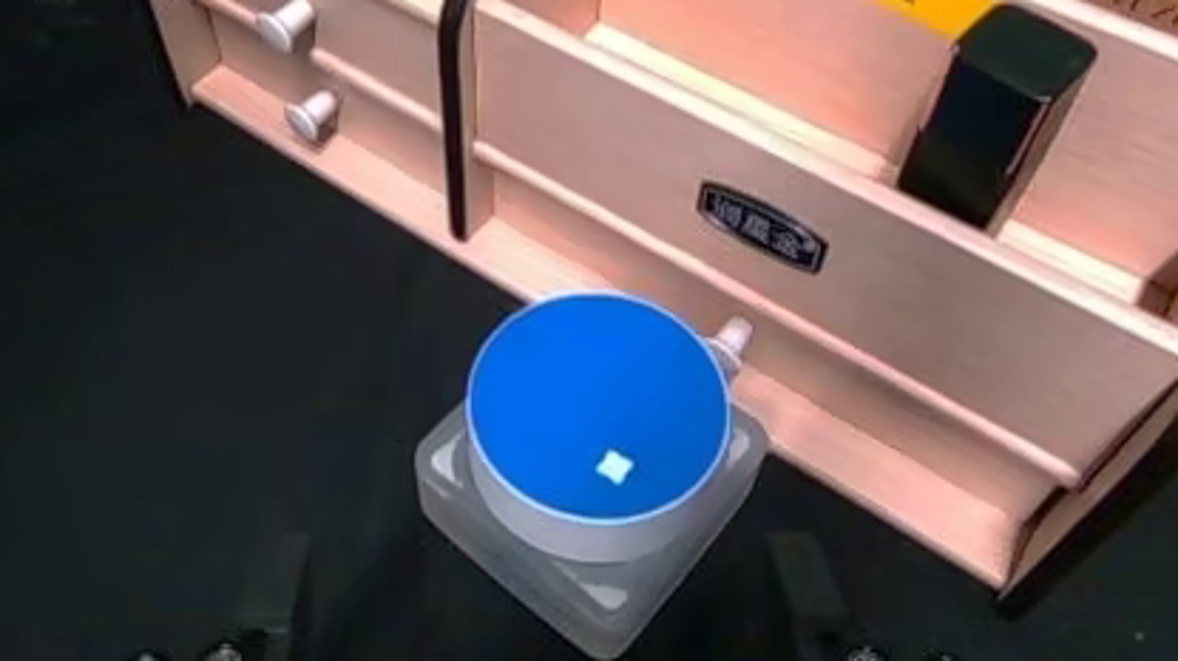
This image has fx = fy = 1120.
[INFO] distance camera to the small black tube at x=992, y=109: 19.5 cm
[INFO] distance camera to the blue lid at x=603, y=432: 23.3 cm
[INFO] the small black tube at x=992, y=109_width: 1.8 cm
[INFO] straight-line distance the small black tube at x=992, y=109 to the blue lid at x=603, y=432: 9.8 cm
